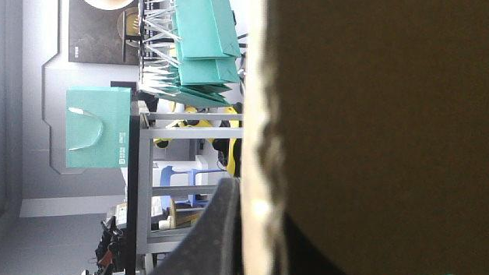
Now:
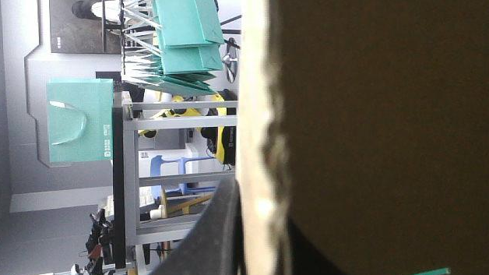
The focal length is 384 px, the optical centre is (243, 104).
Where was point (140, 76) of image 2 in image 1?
[157, 86]
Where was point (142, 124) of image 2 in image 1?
[156, 133]
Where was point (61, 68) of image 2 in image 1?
[77, 76]
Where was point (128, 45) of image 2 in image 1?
[148, 56]
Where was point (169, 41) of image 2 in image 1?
[187, 53]
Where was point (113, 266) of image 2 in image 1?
[122, 273]
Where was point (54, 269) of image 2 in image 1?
[64, 274]
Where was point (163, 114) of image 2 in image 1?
[177, 125]
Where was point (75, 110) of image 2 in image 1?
[93, 117]
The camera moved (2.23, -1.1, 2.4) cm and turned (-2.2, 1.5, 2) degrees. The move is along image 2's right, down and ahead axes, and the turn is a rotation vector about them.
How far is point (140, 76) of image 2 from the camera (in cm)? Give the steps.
Match in image 1: (157, 86)
Lens distortion: small
Without the rotation = (157, 86) rotated by (2.2, -1.5, -2) degrees = (145, 74)
Disparity in x = 145 - 140 = 5 px, too small to triangulate
Depth ≈ 209.5 cm
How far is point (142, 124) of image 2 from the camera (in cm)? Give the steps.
Match in image 1: (156, 133)
Lens distortion: small
Without the rotation = (156, 133) rotated by (2.2, -1.5, -2) degrees = (146, 122)
Disparity in x = 146 - 142 = 4 px, too small to triangulate
Depth ≈ 177.5 cm
